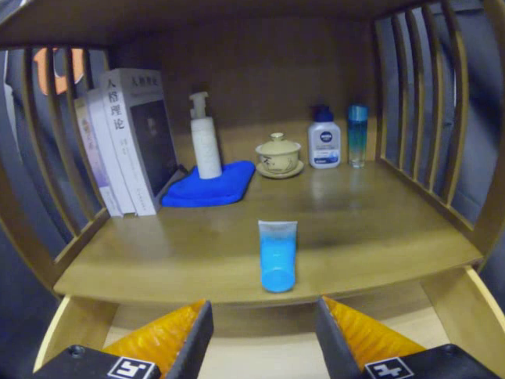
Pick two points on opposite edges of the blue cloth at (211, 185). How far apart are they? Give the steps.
Real size ≈ 14.3 cm
Endpoints: (167, 191), (249, 180)
Size in the image = √((249 - 167)² + (191 - 180)²) = 83 px
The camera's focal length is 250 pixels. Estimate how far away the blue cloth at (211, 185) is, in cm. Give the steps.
Depth = focal length × real size / size in the image = 250 × 14.3 / 83 = 43.1 cm
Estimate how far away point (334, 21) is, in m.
0.339
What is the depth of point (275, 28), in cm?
35.1
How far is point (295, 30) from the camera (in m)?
0.353
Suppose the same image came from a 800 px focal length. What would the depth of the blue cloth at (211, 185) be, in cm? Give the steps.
Depth = focal length × real size / size in the image = 800 × 14.3 / 83 = 137.8 cm
